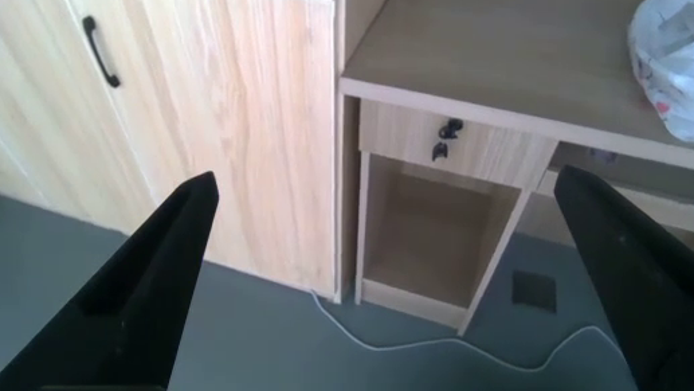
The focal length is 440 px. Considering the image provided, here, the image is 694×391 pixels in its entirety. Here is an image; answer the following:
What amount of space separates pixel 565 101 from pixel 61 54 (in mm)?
794

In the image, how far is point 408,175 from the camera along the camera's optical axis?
119.8cm

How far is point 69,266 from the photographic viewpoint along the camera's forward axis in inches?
44.28

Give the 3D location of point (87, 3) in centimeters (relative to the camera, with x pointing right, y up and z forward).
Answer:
(-38.2, 28.2, 65.3)

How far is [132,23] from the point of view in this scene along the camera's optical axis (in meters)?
0.655

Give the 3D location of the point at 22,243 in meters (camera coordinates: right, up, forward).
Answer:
(-0.860, -0.128, 1.162)

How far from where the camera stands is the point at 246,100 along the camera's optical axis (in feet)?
2.276

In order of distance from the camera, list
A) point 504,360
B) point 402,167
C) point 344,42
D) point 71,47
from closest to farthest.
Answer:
1. point 344,42
2. point 71,47
3. point 504,360
4. point 402,167

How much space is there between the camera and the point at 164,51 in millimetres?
674

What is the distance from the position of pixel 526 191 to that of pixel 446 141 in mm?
158

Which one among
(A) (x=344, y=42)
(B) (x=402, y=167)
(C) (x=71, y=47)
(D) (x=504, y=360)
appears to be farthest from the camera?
(B) (x=402, y=167)

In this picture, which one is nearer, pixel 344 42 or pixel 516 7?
pixel 344 42

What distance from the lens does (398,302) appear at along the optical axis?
1045mm

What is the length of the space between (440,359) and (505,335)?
171 mm

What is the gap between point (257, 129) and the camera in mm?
731

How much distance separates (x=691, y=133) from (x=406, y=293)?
2.019 ft

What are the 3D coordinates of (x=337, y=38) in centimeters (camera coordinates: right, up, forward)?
(-1.4, 20.5, 58.8)

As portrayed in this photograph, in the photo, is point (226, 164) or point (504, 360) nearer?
point (226, 164)

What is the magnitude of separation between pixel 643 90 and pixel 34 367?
2.414 ft

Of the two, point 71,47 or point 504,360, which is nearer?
point 71,47

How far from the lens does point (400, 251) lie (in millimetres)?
1059

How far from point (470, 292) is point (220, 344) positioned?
57.8 centimetres

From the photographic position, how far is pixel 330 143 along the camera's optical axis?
70.6 centimetres
